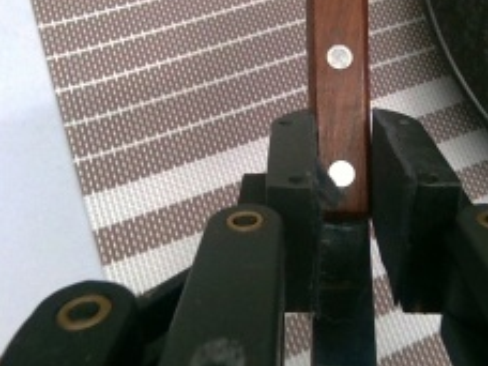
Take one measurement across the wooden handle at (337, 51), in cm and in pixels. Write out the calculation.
Physical size ≈ 1.3 cm
Endpoints: (309, 52), (367, 51)
Size in the image = √((367 - 309)² + (52 - 51)²) = 58 px
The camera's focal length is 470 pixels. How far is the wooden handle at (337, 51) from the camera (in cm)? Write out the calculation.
Distance from the camera = focal length · physical size / size in the image = 470 · 1.3 / 58 = 10.5 cm
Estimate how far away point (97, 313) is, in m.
0.062
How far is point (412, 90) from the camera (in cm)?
16.8
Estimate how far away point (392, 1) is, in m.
0.178
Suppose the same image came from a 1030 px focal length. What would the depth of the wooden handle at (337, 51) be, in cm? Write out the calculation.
Distance from the camera = focal length · physical size / size in the image = 1030 · 1.3 / 58 = 23.1 cm
